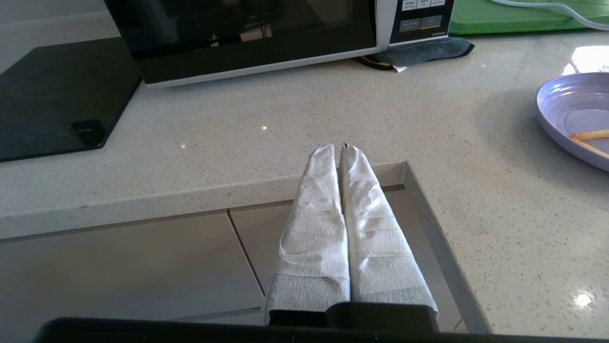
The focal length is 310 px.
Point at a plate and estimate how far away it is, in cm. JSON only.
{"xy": [572, 95], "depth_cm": 38.4}
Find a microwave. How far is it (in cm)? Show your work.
Position in the image: (197, 41)
Edge pixels: (126, 43), (411, 43)
Apparent size = 411 - 126 = 285 px
Real size ≈ 41.9 cm
Depth = focal length * real size / apparent size = 310 * 41.9 / 285 = 45.6 cm
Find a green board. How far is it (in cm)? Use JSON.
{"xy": [481, 17], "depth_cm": 55.0}
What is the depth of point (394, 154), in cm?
33.9
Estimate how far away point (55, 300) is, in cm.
45.3
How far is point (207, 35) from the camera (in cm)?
42.5
